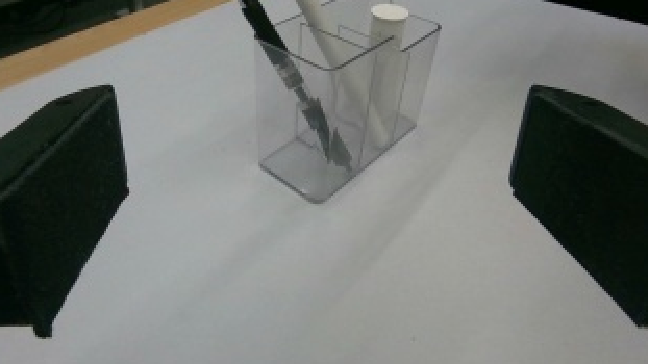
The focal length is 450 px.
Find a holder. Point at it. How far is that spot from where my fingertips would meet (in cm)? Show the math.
Where the fingertips would meet: pixel (305, 107), depth ≈ 10.8 cm
Holder: pixel (357, 90), depth ≈ 26.2 cm
Forward = object depth − fingertip depth = 26.2 − 10.8 = 15.4 cm
Right of the fingertips ≈ 3.7 cm
Down from the fingertips ≈ -1.7 cm
Distance = √(forward² + right² + down²) = √(15.4² + 3.7² + (-1.7)²) = 15.9 cm
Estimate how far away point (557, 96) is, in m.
0.087
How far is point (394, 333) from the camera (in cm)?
22.8
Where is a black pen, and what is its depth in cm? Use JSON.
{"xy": [336, 150], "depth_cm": 27.6}
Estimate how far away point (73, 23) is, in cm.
206.7
